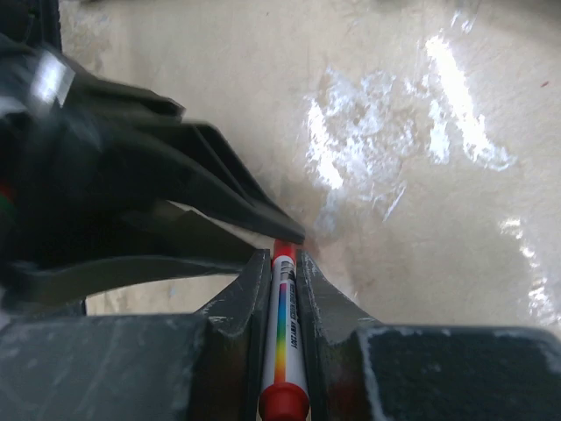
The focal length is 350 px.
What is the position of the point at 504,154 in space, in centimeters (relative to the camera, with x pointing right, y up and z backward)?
(10.2, 2.9, -16.0)

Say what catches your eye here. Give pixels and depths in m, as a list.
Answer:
- marker (282,338): 0.094 m

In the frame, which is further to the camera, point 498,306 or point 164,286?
point 164,286

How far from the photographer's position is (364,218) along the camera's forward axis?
0.623 feet

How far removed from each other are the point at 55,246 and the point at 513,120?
0.195 metres

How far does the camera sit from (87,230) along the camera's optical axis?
4.75 inches

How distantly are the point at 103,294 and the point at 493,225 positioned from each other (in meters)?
0.294

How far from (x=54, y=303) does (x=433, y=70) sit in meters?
0.198

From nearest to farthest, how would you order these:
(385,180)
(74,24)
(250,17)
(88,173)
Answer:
(88,173) → (385,180) → (250,17) → (74,24)

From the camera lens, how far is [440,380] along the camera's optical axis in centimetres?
3.5

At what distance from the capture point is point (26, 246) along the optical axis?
10.2 cm

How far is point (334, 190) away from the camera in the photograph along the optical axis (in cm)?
20.0

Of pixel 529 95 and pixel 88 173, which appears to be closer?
pixel 88 173

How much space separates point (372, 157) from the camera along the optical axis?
19.1 centimetres

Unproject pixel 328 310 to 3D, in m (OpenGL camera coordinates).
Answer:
(0.010, -0.023, -0.084)

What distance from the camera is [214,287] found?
0.236 metres

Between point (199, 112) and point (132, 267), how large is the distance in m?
0.162

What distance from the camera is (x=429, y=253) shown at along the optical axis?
172 mm
